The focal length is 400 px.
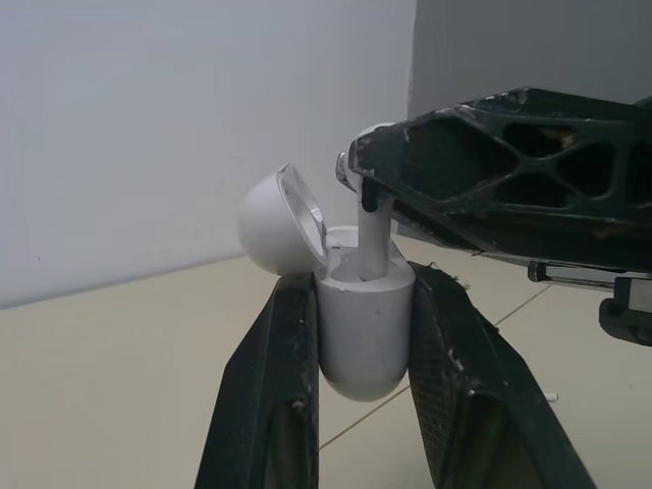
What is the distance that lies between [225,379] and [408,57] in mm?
933

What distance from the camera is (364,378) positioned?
0.08m

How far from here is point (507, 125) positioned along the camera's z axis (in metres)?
0.06

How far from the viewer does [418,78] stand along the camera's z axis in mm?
842

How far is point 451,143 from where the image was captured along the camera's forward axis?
6.5 centimetres

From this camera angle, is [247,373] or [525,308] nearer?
[247,373]

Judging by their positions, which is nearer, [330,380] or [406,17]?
[330,380]

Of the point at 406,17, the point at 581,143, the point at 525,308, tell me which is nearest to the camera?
the point at 581,143

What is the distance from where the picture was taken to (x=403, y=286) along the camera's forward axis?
0.08m

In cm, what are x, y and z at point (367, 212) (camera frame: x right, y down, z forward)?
(0.8, -0.6, 7.6)

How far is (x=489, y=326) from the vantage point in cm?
6.9

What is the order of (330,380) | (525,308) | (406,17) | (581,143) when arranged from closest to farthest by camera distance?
1. (581,143)
2. (330,380)
3. (525,308)
4. (406,17)

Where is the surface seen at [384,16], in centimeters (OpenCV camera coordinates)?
(11.3, -44.9, 78.1)

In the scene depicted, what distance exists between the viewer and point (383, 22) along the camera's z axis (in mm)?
787

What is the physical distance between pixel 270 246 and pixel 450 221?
3.5 cm

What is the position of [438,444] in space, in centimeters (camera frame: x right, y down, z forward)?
(1.9, 3.4, 6.6)

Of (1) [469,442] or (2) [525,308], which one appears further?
(2) [525,308]

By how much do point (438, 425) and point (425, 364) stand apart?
0.035 feet

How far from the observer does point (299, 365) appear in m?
0.06

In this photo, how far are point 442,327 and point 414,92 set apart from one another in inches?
34.28

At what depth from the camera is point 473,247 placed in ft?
0.25

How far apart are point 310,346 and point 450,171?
37 mm
